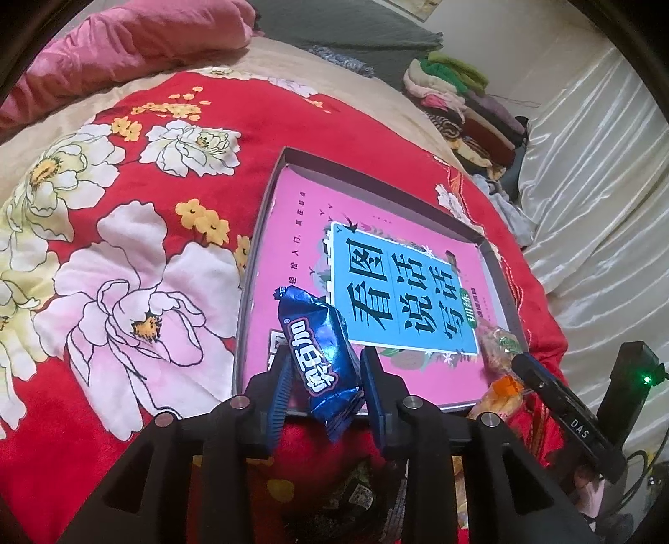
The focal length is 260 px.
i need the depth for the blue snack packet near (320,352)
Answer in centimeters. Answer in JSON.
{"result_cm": 11.1}

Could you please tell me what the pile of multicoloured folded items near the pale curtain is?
It is a stack of folded clothes or fabrics.

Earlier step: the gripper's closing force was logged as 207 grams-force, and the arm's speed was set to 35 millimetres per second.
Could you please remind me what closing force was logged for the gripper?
207 grams-force.

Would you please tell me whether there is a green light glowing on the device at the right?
Yes, a small green light is glowing there.

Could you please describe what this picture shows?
A black two-fingered gripper holds a shiny blue wrapped snack over a pink-bottomed tray on a bed with red floral bedding, with folded clothes and a pale curtain behind.

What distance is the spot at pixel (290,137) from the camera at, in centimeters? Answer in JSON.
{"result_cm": 29.2}

